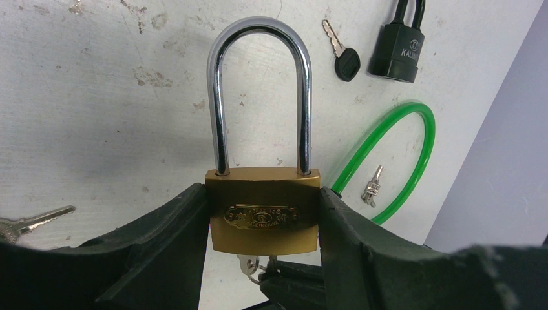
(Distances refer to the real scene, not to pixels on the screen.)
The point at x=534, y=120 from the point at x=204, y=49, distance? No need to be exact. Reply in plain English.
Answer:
It's about 67 cm.
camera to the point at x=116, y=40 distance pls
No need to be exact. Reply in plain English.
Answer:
Close to 15 cm.
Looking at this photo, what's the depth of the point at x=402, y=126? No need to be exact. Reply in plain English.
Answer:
Its depth is about 37 cm.
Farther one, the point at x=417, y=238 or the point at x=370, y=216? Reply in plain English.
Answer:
The more distant is the point at x=417, y=238.
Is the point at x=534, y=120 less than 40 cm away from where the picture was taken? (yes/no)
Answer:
no
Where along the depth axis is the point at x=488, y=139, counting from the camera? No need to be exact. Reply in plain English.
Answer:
That's 60 cm.
